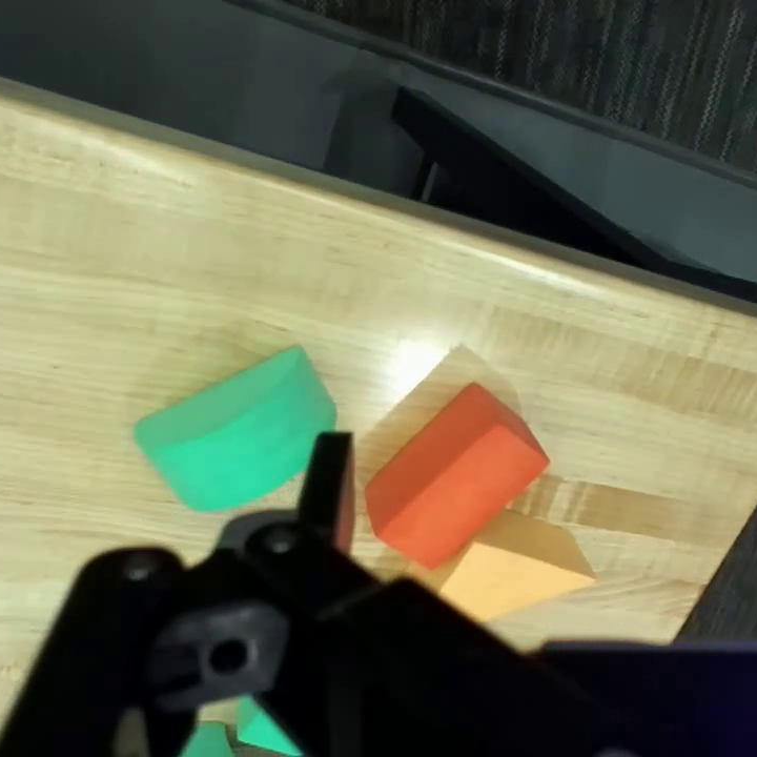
<question>How far does the half-round at pixel (236, 431) extend at its longest?
A. 3.0 in B. 2.0 in</question>
<answer>A</answer>
<question>Is the width of the half-round at pixel (236, 431) above 0.9 in?
A. No B. Yes</question>
<answer>B</answer>
<question>Measure the red block at pixel (457, 475) to the wedge at pixel (513, 573), straight line.
A. 4.6 in B. 2.4 in</question>
<answer>B</answer>
<question>What's the camera depth reading for the red block at pixel (457, 475)?
A. 41.0 in B. 13.2 in C. 19.2 in D. 28.1 in</question>
<answer>B</answer>
